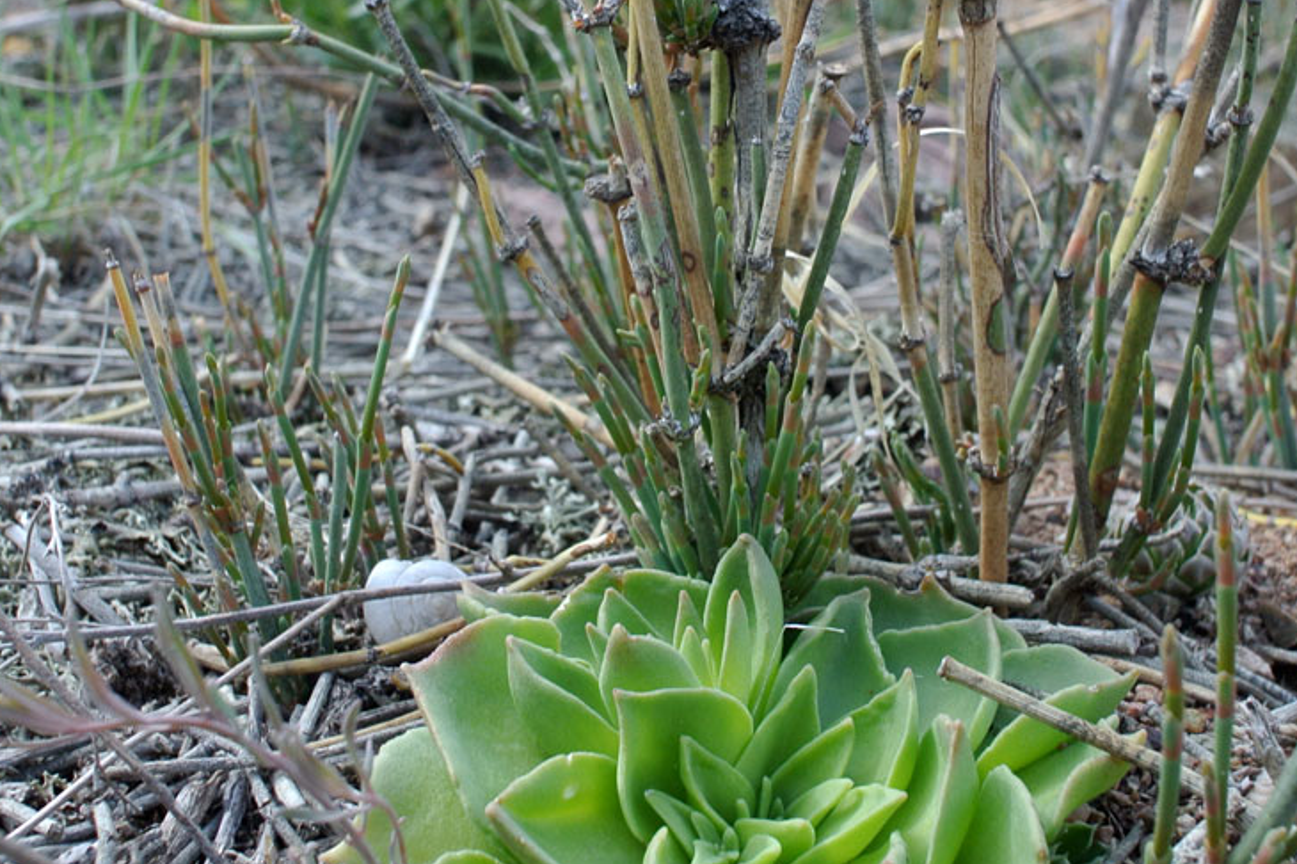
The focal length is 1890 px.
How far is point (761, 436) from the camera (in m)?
0.217
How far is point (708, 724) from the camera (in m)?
0.188
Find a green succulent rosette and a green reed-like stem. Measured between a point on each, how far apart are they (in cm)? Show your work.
Green succulent rosette: at (734, 800), depth ≈ 18.9 cm
Green reed-like stem: at (1164, 802), depth ≈ 15.8 cm
Difference across the image ≈ 3.6 cm
Depth difference = 18.9 − 15.8 = 3.1 cm
Straight-line distance = √(difference across the image² + depth difference²) = √(3.6² + 3.1²) = 4.8 cm
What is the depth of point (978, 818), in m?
0.184
